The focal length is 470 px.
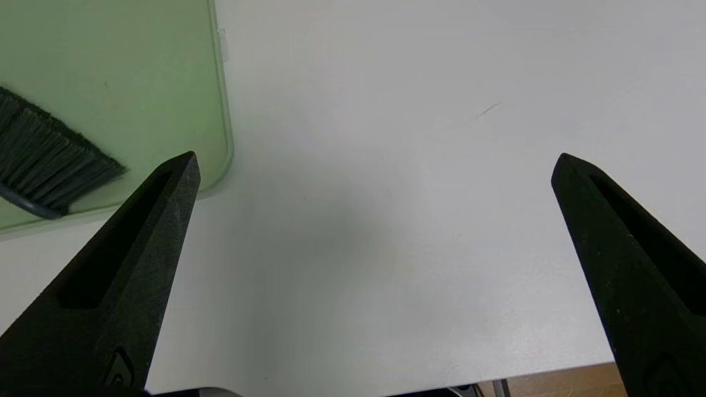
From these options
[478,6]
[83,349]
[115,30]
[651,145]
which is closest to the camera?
[83,349]

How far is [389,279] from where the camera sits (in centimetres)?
34.1

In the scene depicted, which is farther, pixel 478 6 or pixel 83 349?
pixel 478 6

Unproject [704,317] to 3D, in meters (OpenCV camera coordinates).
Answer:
(0.054, 0.018, 0.073)

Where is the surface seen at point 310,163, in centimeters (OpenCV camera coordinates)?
(-3.4, -2.7, 36.0)

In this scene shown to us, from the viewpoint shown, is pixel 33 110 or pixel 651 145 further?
pixel 33 110

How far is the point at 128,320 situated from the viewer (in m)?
0.084

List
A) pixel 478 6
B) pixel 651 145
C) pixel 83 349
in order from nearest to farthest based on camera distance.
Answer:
pixel 83 349
pixel 651 145
pixel 478 6

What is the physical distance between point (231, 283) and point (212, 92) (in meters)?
0.156

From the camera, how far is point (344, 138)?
0.360 metres

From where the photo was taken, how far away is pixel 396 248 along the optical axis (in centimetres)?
34.4

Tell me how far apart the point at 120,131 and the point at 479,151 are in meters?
0.292

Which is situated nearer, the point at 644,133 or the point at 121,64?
the point at 644,133

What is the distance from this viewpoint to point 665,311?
0.076 metres

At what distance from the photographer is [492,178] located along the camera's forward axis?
34.4cm

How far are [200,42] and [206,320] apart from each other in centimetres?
22.9

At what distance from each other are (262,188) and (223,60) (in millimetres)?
116

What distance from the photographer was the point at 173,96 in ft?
1.246

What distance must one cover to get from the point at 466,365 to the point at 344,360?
86 millimetres

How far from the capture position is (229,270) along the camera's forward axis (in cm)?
35.4

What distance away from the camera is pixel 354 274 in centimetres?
34.4

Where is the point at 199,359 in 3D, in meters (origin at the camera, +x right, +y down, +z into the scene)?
(-0.116, 0.121, 0.347)
